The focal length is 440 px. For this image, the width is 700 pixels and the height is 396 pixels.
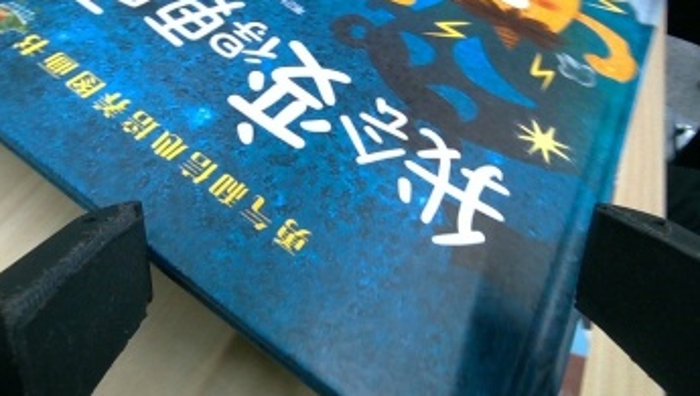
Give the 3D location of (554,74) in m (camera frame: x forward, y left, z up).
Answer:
(0.181, -0.082, 0.050)

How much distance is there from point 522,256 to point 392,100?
2.57 inches

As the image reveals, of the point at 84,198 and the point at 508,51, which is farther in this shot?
the point at 508,51

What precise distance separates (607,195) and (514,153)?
0.102ft

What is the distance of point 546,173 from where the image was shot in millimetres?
142

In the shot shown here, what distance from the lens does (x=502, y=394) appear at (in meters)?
0.09

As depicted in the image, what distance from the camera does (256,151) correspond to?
0.376ft

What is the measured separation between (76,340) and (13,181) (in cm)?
10.3

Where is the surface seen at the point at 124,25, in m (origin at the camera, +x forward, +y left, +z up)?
(0.138, 0.074, 0.056)

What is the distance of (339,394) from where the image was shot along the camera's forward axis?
85 mm

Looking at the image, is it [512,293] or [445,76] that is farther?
[445,76]

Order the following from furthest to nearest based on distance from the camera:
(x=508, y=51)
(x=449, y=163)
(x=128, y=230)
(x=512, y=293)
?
(x=508, y=51), (x=449, y=163), (x=512, y=293), (x=128, y=230)

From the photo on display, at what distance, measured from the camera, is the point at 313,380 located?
0.282 feet

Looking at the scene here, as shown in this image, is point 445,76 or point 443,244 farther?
point 445,76

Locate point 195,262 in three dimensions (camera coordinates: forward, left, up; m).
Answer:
(0.091, 0.032, -0.014)

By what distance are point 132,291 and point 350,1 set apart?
145mm

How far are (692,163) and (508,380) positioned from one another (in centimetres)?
49.7

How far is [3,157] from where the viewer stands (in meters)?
0.14

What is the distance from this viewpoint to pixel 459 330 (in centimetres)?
9.8

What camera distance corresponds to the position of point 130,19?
0.14 m

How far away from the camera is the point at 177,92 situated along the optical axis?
0.12 m

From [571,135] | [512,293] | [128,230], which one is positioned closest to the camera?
[128,230]
